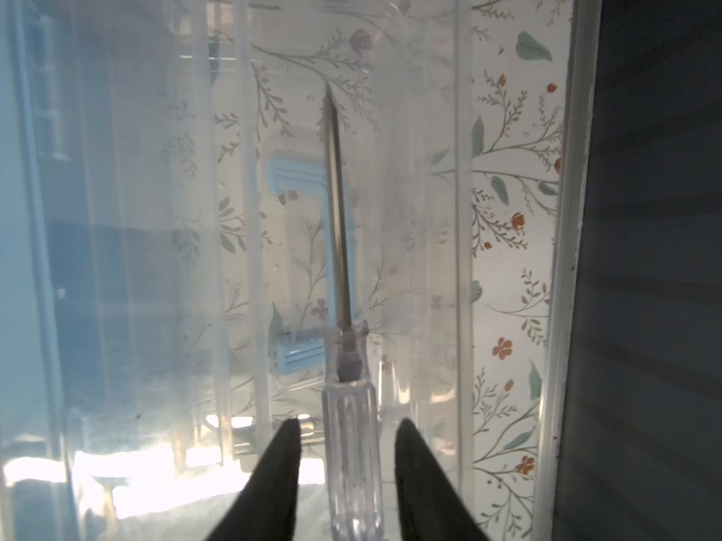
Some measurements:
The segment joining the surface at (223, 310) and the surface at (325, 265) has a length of 72 mm.
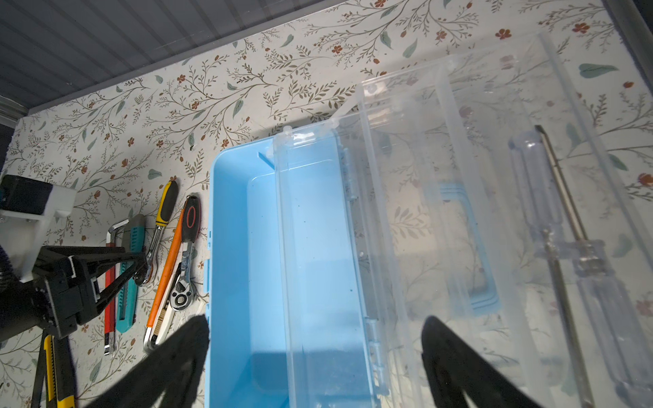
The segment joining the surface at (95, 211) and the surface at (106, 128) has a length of 163 mm.
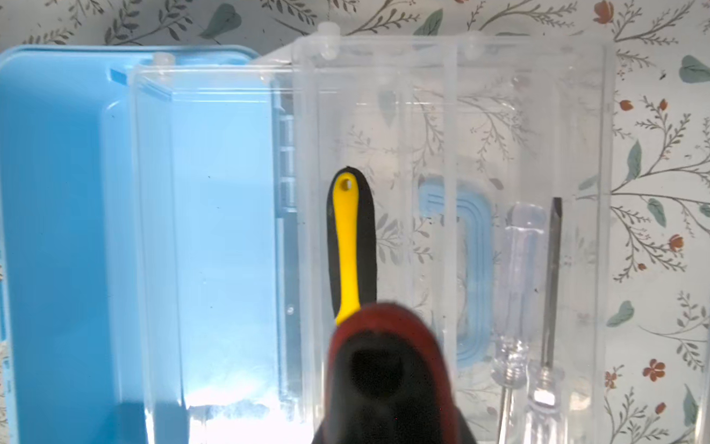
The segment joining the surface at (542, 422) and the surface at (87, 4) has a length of 379 mm.
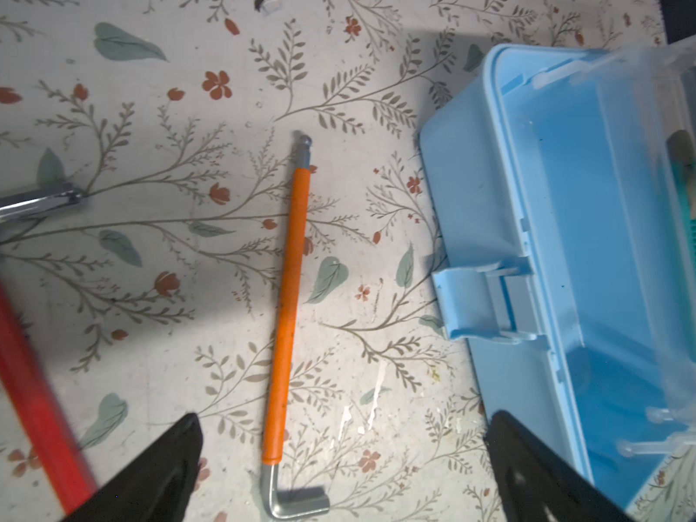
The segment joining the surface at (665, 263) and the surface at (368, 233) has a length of 190 mm.
